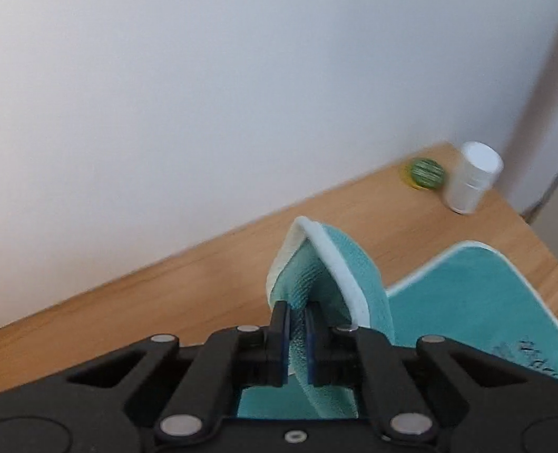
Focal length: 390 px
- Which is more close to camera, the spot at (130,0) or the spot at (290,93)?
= spot at (130,0)
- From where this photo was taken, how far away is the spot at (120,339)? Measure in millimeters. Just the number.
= 313
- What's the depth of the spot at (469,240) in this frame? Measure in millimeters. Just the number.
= 370
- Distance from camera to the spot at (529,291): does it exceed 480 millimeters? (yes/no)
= No
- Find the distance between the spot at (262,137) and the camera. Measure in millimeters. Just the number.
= 307
